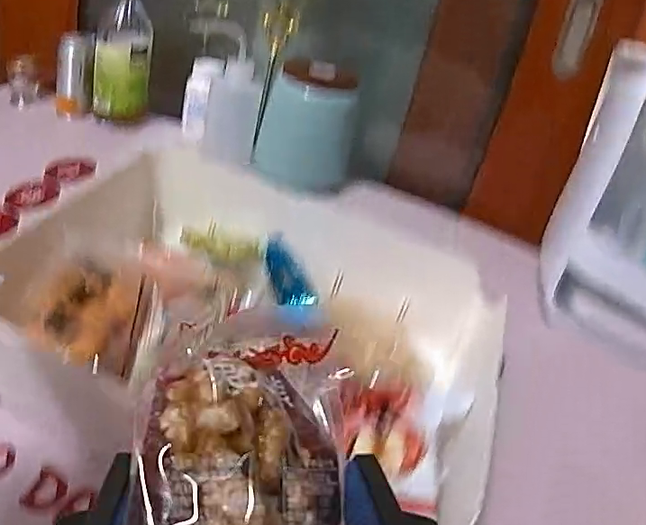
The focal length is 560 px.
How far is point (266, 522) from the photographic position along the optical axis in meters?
0.10

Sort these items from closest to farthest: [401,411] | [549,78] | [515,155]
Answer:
[401,411], [549,78], [515,155]

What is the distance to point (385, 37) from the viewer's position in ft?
2.12

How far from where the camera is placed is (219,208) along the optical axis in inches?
18.10

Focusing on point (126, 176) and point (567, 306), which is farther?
point (567, 306)

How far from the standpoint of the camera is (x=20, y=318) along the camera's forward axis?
299 mm

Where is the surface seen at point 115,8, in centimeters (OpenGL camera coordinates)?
(-24.2, 32.1, -59.4)

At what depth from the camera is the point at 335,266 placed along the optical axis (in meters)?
0.45

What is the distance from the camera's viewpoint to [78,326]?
293mm

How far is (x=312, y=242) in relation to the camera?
0.45 m

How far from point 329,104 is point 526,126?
249 mm

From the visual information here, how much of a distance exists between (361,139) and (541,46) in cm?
27.0

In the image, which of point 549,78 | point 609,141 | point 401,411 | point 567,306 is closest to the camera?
point 401,411

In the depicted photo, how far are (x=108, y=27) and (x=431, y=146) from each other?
436 millimetres

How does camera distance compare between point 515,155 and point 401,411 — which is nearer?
point 401,411

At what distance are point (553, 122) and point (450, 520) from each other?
522 mm

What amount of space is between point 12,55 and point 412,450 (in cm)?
85.8

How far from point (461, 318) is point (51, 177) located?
1.437 feet

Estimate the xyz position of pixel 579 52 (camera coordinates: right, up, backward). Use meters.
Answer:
(0.307, 0.251, -0.567)

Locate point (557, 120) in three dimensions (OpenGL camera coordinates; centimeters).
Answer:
(28.7, 17.7, -61.4)

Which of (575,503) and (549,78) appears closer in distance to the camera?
(575,503)

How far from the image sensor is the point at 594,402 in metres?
0.46

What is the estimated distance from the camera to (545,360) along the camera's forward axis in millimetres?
494
